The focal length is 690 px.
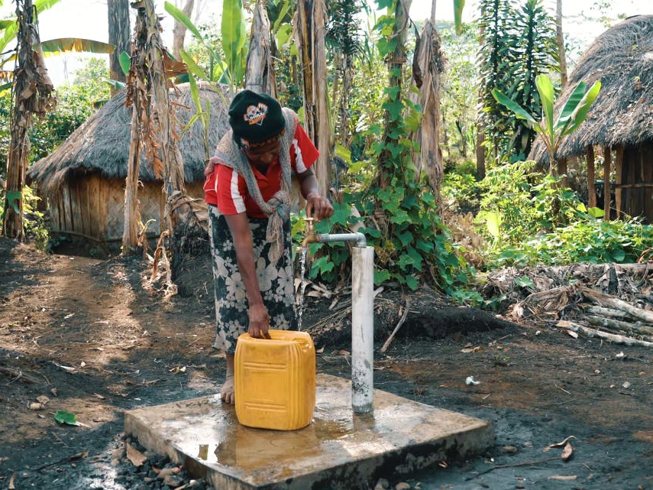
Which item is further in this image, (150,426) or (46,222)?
(46,222)

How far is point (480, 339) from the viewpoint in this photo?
16.6 feet

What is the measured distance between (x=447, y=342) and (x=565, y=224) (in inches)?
202

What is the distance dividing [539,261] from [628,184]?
6.60 meters

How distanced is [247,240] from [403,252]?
277 centimetres

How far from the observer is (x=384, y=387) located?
409 centimetres

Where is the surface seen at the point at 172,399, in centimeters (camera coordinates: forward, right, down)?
(399, -90, 90)

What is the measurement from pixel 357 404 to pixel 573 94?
335 inches

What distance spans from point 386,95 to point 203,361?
2.50 m

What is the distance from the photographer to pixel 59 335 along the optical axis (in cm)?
539

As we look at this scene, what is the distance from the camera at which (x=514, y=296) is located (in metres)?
5.82

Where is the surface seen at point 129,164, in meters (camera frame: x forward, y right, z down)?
(7.93, -2.28, -0.93)

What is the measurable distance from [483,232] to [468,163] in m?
12.6

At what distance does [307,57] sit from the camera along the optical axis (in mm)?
5485

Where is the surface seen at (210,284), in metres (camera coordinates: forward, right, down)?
(6.58, -1.11, 0.38)

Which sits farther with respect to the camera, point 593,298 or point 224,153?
point 593,298

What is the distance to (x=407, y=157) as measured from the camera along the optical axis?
17.8 ft

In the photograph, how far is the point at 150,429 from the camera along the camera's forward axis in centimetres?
295

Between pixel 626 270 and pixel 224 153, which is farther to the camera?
pixel 626 270

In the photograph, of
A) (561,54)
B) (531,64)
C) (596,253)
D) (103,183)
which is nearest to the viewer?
(596,253)

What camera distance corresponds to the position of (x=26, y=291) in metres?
6.76

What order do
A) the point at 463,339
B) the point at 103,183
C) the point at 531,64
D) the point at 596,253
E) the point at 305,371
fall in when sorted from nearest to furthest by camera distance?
the point at 305,371 < the point at 463,339 < the point at 596,253 < the point at 103,183 < the point at 531,64

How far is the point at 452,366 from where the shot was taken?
4473 millimetres
